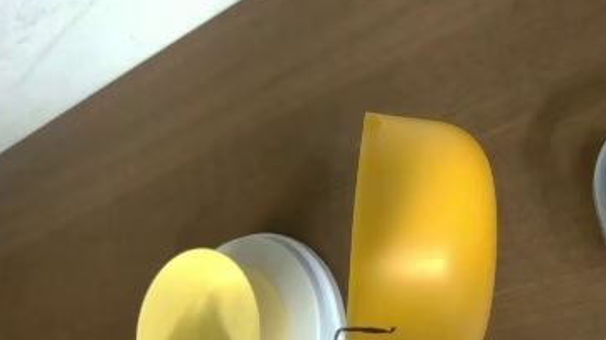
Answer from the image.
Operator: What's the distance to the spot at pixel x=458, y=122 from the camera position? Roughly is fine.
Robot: 40 centimetres
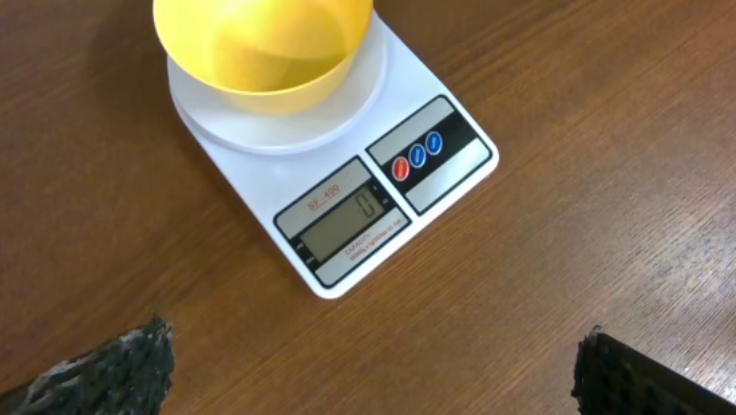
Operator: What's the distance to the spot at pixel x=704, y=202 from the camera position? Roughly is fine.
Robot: 30 centimetres
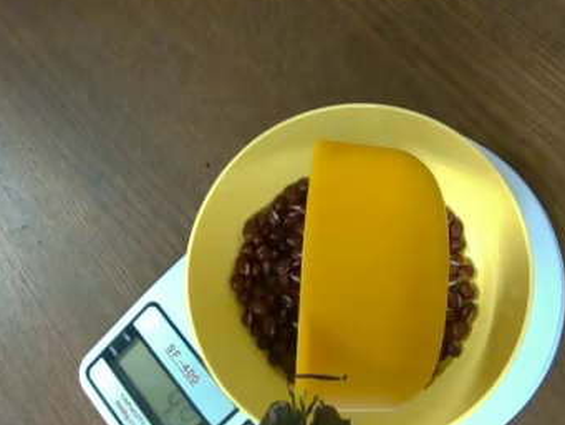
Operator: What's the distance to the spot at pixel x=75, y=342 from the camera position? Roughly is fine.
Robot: 30 centimetres
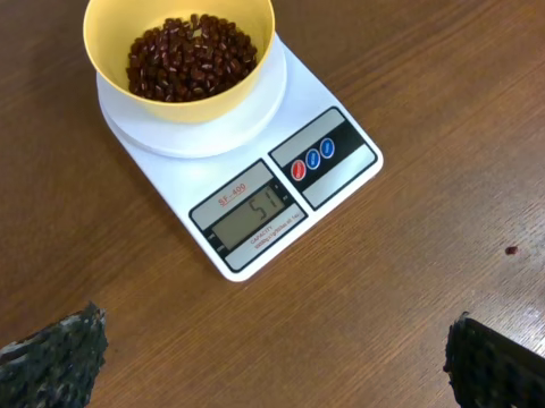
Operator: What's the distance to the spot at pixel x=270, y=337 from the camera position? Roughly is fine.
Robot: 26 centimetres
